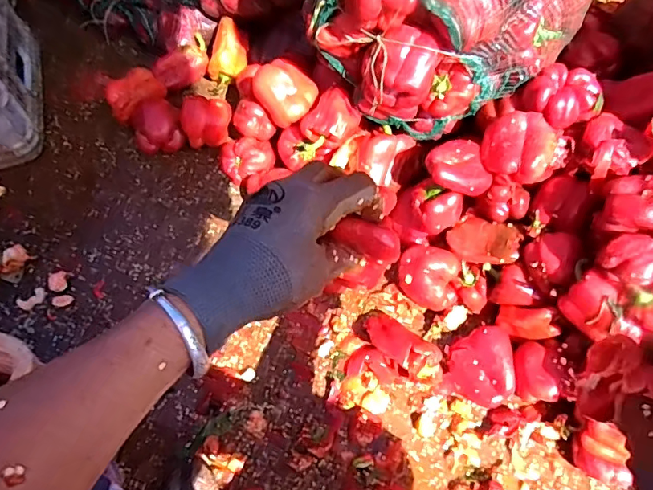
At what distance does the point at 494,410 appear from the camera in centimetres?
69.1

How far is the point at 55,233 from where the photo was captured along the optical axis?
2.748ft

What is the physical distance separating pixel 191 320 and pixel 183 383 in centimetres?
49.4

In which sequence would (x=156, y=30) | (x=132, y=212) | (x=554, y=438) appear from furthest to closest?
(x=156, y=30), (x=132, y=212), (x=554, y=438)

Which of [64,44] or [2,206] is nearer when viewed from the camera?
[2,206]

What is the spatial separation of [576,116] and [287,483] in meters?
0.621

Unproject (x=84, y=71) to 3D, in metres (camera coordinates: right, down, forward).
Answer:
(-0.501, -0.359, 1.018)

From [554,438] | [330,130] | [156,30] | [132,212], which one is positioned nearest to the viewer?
[554,438]

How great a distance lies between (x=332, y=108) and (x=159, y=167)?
1.146 ft

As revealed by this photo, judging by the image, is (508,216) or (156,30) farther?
(156,30)

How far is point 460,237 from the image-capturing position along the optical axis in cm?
73.2

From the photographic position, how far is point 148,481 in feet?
2.172

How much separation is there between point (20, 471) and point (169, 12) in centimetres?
96.3

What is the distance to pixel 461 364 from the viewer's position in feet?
2.293

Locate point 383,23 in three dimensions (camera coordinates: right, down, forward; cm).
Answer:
(7.2, -28.0, 62.2)

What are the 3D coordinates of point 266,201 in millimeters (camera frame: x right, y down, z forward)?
(-38, -28, 311)

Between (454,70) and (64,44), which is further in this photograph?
(64,44)

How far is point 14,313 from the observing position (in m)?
0.765

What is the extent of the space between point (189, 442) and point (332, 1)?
2.029 ft

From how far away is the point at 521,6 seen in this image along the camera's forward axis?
1.954ft

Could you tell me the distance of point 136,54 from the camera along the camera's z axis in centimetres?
104.4

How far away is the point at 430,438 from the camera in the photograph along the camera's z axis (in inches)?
26.72

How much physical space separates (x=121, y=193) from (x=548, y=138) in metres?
0.693
